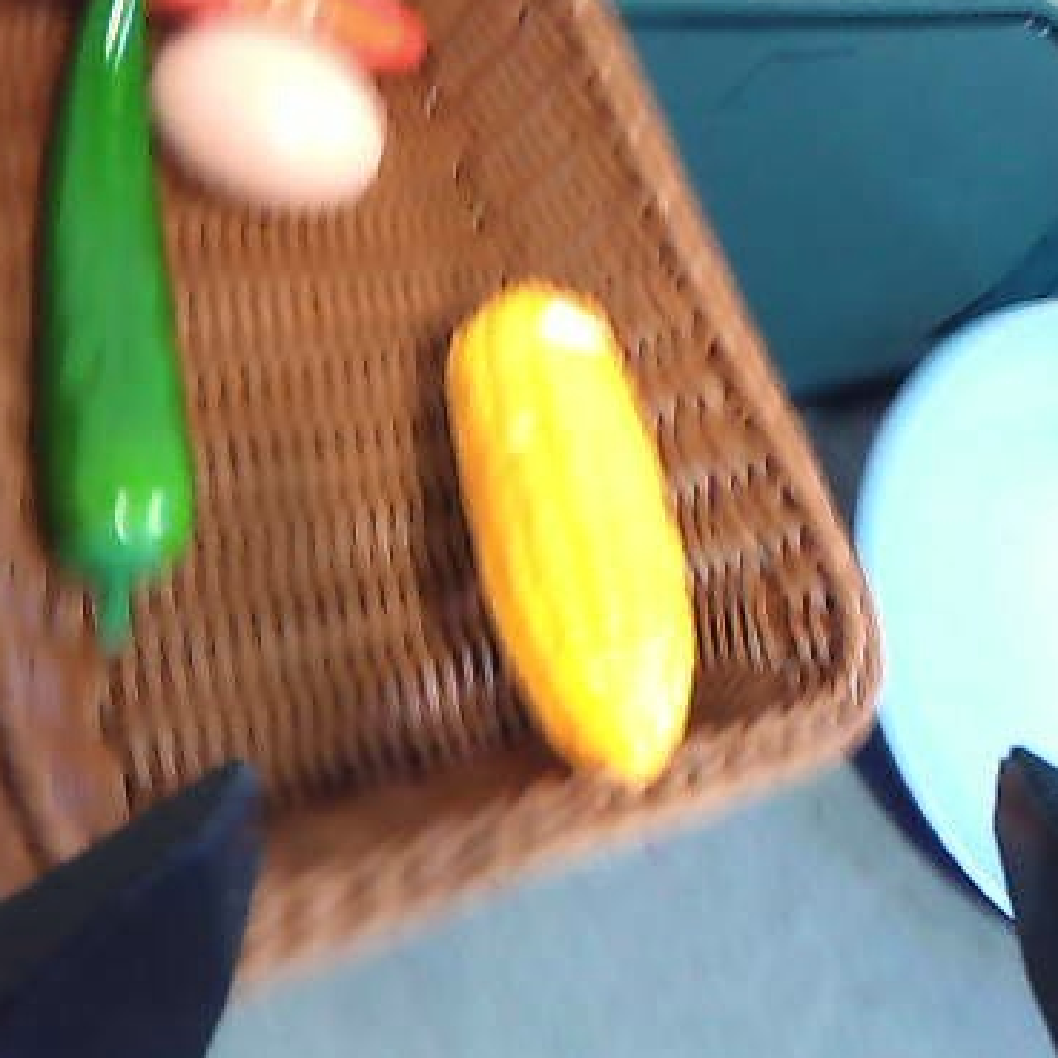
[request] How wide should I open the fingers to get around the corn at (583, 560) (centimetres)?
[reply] Roughly 4.3 cm.
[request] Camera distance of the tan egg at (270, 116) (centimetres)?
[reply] It's about 32.8 cm away.
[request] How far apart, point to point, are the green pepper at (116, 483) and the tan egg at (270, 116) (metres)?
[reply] ~0.109 m
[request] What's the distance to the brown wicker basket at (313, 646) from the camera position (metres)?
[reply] I'd estimate 0.310 m.
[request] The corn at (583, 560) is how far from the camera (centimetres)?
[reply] Looks like 27.4 cm.
